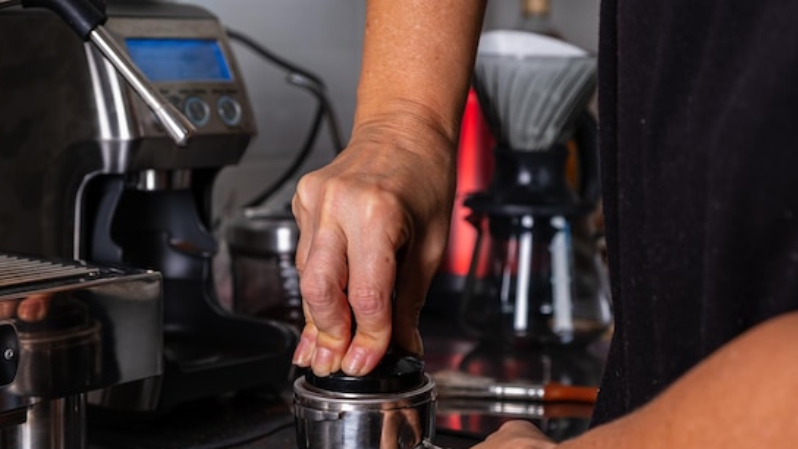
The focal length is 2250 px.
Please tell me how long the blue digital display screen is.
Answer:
0.2 feet
